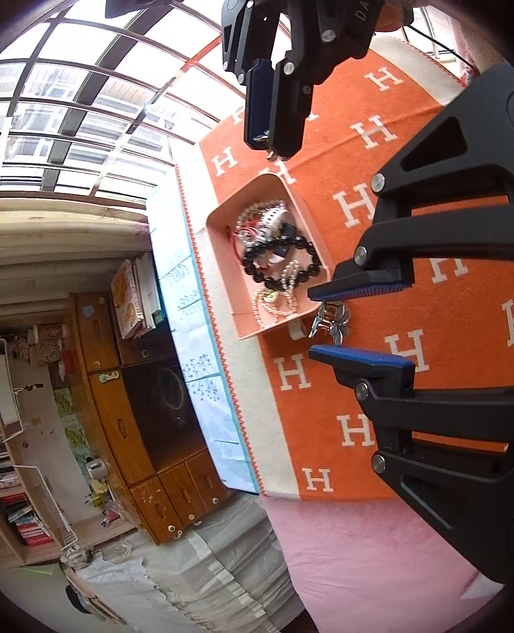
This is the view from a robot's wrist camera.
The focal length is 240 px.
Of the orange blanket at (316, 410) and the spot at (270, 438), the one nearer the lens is the orange blanket at (316, 410).
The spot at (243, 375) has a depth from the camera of 35.8 cm.
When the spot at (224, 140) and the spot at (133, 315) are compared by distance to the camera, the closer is the spot at (224, 140).
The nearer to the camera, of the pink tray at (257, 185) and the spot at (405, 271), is the spot at (405, 271).
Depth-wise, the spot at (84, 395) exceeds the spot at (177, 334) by 37.7 cm.
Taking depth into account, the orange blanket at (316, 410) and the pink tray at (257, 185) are 29.6 cm apart.
